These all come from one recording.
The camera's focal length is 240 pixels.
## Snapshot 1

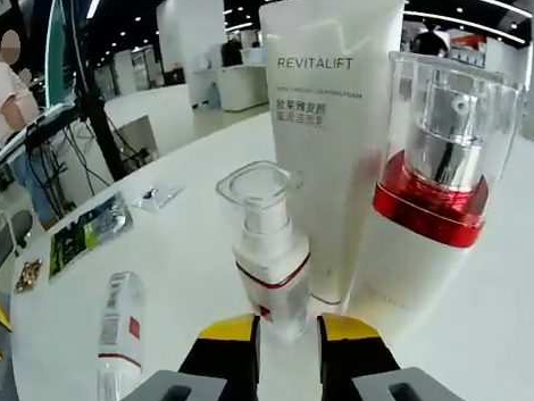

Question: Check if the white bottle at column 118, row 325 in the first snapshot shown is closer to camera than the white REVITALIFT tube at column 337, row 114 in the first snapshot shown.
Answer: Nope.

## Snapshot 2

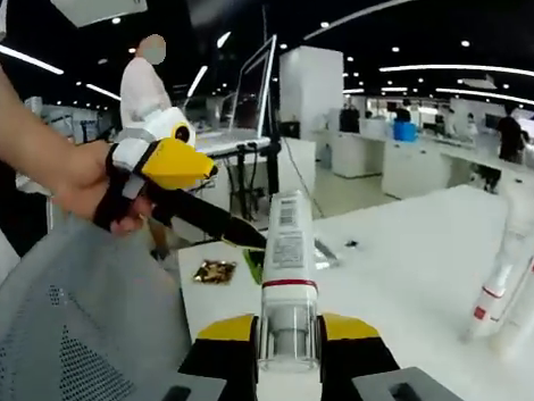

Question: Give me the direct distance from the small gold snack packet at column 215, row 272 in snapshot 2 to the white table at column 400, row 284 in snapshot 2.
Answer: About 29.6 cm.

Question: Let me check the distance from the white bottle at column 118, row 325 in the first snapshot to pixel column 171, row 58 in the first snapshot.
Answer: About 477.3 cm.

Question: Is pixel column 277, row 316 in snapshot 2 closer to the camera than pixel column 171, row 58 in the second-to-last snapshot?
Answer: Yep.

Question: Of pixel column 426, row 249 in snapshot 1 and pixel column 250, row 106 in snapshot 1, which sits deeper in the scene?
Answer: Pixel column 250, row 106 in snapshot 1.

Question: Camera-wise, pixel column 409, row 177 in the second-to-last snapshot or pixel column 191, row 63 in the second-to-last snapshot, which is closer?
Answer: Pixel column 409, row 177 in the second-to-last snapshot.

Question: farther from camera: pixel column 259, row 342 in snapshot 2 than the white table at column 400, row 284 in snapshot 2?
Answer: Nope.

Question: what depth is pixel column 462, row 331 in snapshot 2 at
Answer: About 19.6 cm.

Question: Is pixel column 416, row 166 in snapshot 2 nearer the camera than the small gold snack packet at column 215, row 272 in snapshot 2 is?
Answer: Nope.

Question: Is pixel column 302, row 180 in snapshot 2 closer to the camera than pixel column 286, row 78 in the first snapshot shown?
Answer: Nope.

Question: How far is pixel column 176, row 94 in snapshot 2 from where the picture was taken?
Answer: About 442.6 cm.

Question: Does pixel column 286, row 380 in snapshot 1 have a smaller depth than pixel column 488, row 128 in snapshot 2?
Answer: Yep.

